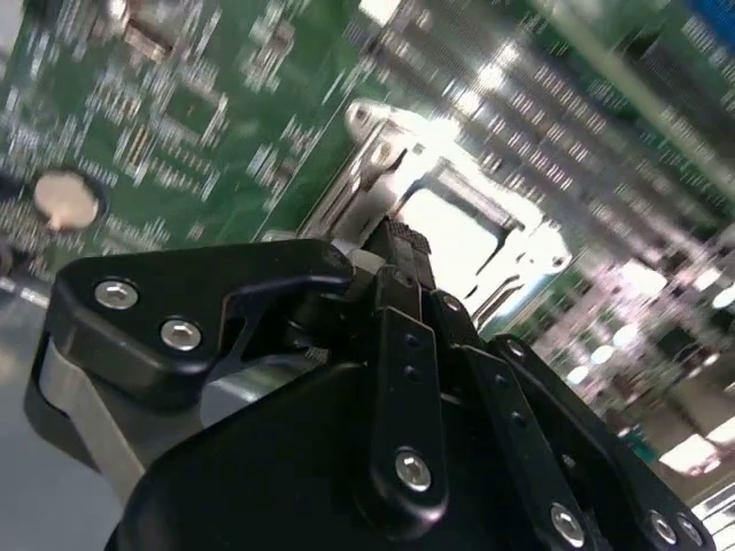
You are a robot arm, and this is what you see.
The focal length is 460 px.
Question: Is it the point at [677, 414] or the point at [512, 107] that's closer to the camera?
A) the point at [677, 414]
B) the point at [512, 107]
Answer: B

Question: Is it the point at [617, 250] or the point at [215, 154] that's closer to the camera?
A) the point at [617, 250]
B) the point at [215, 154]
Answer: B

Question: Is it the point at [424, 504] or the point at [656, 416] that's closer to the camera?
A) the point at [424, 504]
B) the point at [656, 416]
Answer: A

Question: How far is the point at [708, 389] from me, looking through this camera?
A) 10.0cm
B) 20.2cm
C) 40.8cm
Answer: B

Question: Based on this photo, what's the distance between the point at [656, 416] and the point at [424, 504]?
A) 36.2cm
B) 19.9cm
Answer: B

